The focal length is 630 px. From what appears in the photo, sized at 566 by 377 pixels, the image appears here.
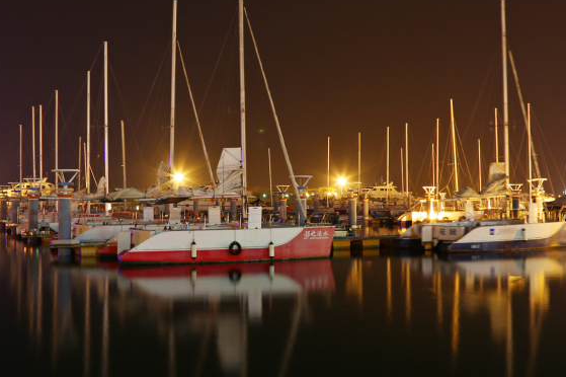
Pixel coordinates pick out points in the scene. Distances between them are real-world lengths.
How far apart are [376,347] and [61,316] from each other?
10.6m

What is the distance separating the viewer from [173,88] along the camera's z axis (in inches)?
1477

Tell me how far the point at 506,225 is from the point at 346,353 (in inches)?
1084

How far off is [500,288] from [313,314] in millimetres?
10817

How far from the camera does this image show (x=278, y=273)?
31.1 metres

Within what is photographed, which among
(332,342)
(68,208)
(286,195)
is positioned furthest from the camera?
(286,195)

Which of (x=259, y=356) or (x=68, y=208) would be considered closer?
(x=259, y=356)

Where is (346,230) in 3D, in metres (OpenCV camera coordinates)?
(4.55, 3.03, 47.18)

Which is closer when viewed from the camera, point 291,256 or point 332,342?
point 332,342

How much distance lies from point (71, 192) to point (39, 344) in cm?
4281

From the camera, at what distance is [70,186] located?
62.5 meters

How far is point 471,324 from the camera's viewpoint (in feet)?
70.5

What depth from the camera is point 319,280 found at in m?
29.9

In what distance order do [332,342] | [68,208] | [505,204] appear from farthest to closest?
[505,204] > [68,208] > [332,342]

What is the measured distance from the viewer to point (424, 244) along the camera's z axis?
139 feet

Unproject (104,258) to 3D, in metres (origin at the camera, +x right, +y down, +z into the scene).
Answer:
(-10.23, 4.04, 35.73)

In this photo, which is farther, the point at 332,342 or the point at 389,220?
the point at 389,220

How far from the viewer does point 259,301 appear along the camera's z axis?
24.0 metres

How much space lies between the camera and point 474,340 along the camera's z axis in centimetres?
1938

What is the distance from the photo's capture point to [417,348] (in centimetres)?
1846

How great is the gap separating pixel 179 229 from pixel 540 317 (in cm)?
1700

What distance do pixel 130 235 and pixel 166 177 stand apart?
6.03 meters

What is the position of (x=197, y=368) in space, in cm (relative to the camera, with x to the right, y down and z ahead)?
(-209, 436, 1550)
